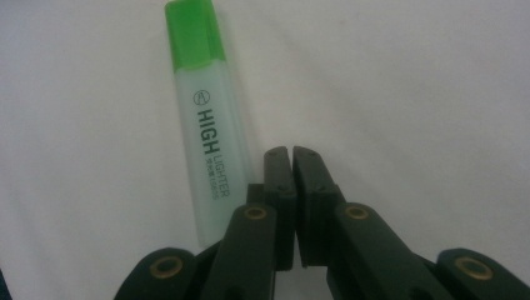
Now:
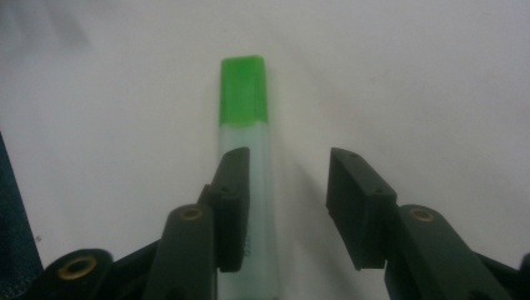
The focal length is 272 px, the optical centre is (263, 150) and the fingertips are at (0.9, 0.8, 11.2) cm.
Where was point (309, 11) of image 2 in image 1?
out of view
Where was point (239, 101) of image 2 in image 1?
[192, 42]
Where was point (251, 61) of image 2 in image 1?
[197, 1]
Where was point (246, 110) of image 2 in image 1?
[200, 51]
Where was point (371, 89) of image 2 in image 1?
[340, 32]
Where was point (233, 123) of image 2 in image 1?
[187, 66]
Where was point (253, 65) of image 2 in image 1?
[199, 5]
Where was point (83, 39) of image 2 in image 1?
out of view
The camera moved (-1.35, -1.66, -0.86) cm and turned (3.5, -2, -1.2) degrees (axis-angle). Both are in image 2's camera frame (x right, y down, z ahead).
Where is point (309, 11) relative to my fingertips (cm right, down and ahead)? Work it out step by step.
Match in image 1: out of view, so can't triangulate
Depth by eye ≈ 16.5 cm
Right of the camera = (x - centre x) · depth / focal length = (309 - 263) · 16.5 / 272 = 2.8 cm
Down from the camera = (y - centre y) · depth / focal length = (11 - 150) · 16.5 / 272 = -8.4 cm
From the fingertips = (right, down, depth) - fingertips = (2.8, -8.4, 16.5) - (0.9, 0.8, 11.2) = (1.9, -9.2, 5.3) cm
Between the fingers? no
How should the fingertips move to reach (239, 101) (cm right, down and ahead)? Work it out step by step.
Match in image 1: (192, 42)
Lens distortion: small
Corrected for the turn = (192, 42) rotated by (-3.5, 2, 1.2) degrees = (206, 60)
Disparity in y = 60 - 101 = -41 px
Pixels from centre = 60 - 150 = -90 px
Depth = (focal length · move down - pixels from centre · move ahead) / disparity = (272 · (-1.66) - (-90) · (-0.86)) / (-41) = (-451.52 - 77.4) / (-41) = -528.92 / (-41) = 12.9 cm
Right of the camera = (x - centre x) · depth / focal length = (239 - 263) · 12.9 / 272 = -1.1 cm
Down from the camera = (y - centre y) · depth / focal length = (101 - 150) · 12.9 / 272 = -2.3 cm
From the fingertips = (right, down, depth) - fingertips = (-1.1, -2.3, 12.9) - (0.9, 0.8, 11.2) = (-2.0, -3.1, 1.7) cm
Between the fingers? no
